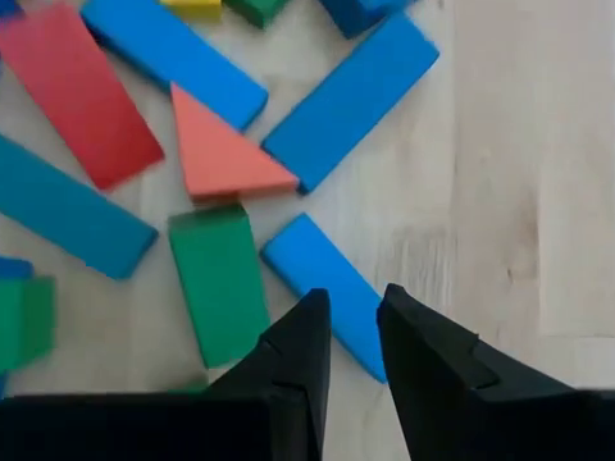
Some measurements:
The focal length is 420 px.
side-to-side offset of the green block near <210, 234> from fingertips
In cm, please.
Left 4.9 centimetres
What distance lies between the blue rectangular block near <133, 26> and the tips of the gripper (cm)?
13.6 centimetres
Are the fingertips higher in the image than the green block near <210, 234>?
No
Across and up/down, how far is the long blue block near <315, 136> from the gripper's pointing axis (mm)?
Left 10 millimetres and up 33 millimetres
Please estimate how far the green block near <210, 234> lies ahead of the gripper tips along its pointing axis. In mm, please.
46 millimetres
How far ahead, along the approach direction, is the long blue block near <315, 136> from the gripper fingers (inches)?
3.1 inches
